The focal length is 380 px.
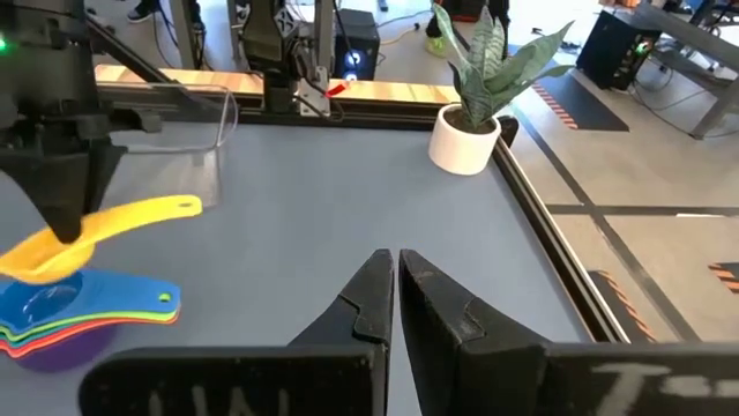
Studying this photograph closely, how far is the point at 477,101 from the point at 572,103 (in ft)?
9.30

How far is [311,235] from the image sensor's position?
466mm

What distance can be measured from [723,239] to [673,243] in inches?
12.16

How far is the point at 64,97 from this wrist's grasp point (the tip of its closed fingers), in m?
0.26

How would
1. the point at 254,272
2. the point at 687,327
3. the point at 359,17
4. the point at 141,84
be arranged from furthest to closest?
1. the point at 359,17
2. the point at 687,327
3. the point at 141,84
4. the point at 254,272

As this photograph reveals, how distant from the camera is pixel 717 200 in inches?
83.94

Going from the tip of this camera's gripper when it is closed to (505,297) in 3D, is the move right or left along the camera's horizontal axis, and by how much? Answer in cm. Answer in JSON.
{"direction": "right", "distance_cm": 15.0}

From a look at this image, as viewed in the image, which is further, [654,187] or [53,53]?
[654,187]

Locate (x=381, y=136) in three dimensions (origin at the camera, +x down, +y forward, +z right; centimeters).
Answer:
(-12.4, 64.4, 2.7)

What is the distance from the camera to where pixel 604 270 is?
1.62 m

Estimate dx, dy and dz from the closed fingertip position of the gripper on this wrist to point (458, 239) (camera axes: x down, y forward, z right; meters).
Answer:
(0.021, 0.381, 0.111)

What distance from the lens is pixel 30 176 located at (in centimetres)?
24.5

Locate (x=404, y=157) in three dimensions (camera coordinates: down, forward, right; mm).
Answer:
(-83, 609, 63)

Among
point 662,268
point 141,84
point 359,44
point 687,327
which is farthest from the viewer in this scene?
point 359,44

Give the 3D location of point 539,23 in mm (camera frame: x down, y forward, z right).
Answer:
(-1951, 3926, 1832)

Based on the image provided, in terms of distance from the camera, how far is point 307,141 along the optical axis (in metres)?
0.61

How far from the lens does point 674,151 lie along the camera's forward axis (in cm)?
251.5

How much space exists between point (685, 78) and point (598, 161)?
6.852 feet

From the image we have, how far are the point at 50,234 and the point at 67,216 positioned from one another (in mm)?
29

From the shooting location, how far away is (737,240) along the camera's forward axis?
1.88 m

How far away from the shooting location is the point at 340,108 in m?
0.66

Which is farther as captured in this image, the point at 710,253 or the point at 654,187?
the point at 654,187

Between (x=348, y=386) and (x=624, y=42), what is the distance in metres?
3.94

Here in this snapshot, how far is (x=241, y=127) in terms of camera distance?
24.32 inches

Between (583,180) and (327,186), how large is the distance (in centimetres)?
205.4

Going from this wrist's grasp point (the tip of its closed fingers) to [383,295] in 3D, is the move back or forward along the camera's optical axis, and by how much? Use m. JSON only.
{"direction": "back", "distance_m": 0.033}

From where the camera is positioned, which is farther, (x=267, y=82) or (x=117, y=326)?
(x=267, y=82)
